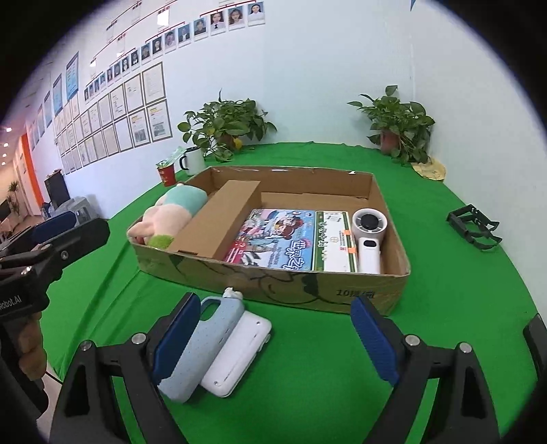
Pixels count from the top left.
**50 centimetres — is point (239, 125) closer than that to the camera? Reply YES or NO.**
NO

**20 centimetres — is point (321, 236) closer than that to the camera? Reply YES or NO.**
NO

**100 centimetres — is point (116, 186) closer than that to the camera? Reply YES or NO.**
NO

**250 centimetres — is point (201, 91) closer than that to the camera? Reply YES or NO.**
YES

